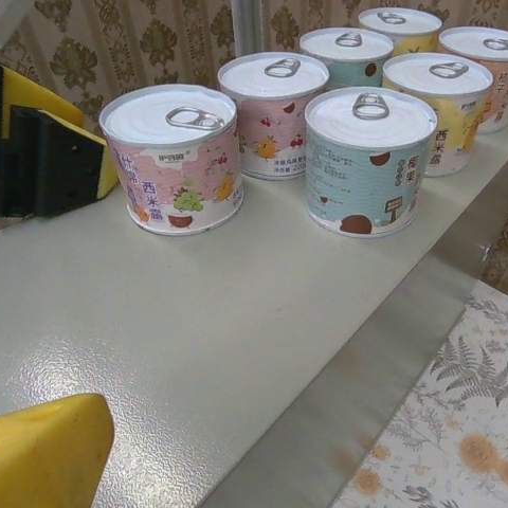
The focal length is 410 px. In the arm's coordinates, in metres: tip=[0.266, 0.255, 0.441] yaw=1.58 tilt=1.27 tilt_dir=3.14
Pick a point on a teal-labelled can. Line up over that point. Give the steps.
Teal-labelled can: pixel (355, 53)
Where the gripper would land: below the picture
Error right in the picture ≈ 0.036 m
Error up in the picture ≈ 0.286 m
Picture right, in the arm's axes = (cos(yaw), sin(yaw)) = (cos(1.58), sin(1.58)) = (-0.009, 1.000)
Picture up, in the arm's axes = (-sin(yaw), cos(yaw)) = (-1.000, -0.009)
Move = error right × picture right + error up × picture up = 0.036 × (-0.009, 1.000) + 0.286 × (-1.000, -0.009) = (-0.286, 0.033) m
Target = tip + move = (0.266, 0.255) + (-0.286, 0.033) = (-0.020, 0.288) m
Length of the move = √((-0.286)² + 0.033²) = 0.288 m
Lined up before the move (within 0.02 m)? 0.288 ≥ 0.02, so no
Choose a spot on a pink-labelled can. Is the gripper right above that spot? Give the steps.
Pink-labelled can: pixel (272, 87)
Where the gripper would land: below the picture
Error right in the picture ≈ -0.024 m
Error up in the picture ≈ 0.225 m
Picture right, in the arm's axes = (cos(yaw), sin(yaw)) = (cos(1.58), sin(1.58)) = (-0.009, 1.000)
Picture up, in the arm's axes = (-sin(yaw), cos(yaw)) = (-1.000, -0.009)
Move = error right × picture right + error up × picture up = -0.024 × (-0.009, 1.000) + 0.225 × (-1.000, -0.009) = (-0.225, -0.026) m
Target = tip + move = (0.266, 0.255) + (-0.225, -0.026) = (0.041, 0.229) m
Length of the move = √((-0.225)² + (-0.026)²) = 0.226 m
Lined up (within 0.02 m)? 0.226 ≥ 0.02, so no
